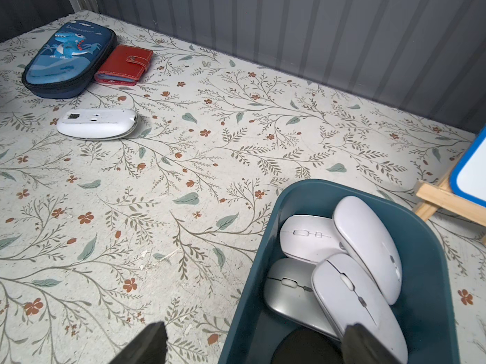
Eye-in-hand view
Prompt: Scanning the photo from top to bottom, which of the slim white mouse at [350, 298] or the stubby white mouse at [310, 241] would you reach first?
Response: the stubby white mouse

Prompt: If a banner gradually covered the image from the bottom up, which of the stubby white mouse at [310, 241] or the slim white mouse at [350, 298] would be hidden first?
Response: the slim white mouse

